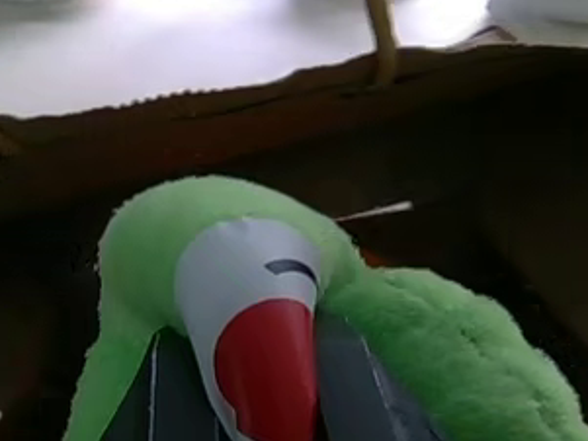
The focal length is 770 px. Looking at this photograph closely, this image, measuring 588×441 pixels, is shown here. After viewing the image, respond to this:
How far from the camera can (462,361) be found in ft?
0.290

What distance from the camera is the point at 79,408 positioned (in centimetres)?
10.7

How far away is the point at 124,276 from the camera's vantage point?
9.7cm

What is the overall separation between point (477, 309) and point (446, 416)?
0.062 feet

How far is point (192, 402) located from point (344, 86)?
0.302 ft

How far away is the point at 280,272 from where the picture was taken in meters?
0.083

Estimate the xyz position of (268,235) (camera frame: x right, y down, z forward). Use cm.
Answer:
(-0.3, 0.2, 8.8)

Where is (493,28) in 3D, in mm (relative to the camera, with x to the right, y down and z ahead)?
(112, -110, 468)

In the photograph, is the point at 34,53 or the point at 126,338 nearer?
the point at 126,338

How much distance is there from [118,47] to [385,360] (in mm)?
487

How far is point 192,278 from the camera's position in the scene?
8.3 cm

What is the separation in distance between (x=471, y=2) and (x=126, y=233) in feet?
1.433

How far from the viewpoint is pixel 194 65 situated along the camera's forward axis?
1.643 ft

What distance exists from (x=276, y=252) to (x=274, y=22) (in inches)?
18.29

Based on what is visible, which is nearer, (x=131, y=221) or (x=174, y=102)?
(x=131, y=221)

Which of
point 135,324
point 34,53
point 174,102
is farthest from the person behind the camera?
point 34,53

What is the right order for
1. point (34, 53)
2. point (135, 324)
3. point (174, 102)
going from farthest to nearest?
point (34, 53)
point (174, 102)
point (135, 324)

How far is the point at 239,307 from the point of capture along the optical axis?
0.252 feet

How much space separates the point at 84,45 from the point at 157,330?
0.501 metres

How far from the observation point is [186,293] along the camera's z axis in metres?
0.083

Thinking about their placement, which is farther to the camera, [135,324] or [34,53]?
[34,53]

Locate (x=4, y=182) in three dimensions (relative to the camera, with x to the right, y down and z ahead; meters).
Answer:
(-0.060, -0.008, 0.155)

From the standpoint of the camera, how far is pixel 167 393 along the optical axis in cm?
7.3
